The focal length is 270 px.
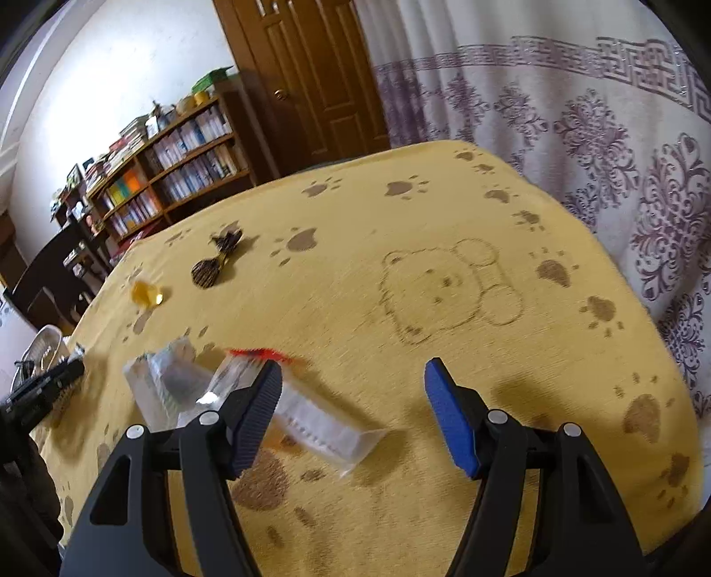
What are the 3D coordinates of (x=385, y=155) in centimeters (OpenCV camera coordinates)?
(5.3, -23.1, 41.8)

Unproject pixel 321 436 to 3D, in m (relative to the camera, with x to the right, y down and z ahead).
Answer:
(-0.017, 0.075, 0.128)

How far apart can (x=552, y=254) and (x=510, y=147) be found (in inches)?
17.41

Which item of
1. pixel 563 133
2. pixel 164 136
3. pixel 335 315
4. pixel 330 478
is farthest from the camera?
pixel 164 136

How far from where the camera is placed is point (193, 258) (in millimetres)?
355

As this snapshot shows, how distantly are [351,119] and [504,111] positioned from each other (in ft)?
4.08

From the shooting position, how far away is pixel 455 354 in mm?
158

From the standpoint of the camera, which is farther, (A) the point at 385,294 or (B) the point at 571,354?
(A) the point at 385,294

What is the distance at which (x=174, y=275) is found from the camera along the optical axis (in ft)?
1.10

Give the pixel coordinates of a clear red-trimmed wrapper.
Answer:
(311,413)

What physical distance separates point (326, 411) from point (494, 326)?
11.7 centimetres

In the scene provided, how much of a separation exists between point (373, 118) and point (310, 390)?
5.475 feet

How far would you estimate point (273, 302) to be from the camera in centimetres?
23.7

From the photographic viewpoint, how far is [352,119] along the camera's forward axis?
141.5cm

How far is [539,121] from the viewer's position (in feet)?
0.90

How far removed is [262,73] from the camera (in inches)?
46.20

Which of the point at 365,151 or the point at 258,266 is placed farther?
the point at 365,151

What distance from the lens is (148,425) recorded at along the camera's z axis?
0.14 m
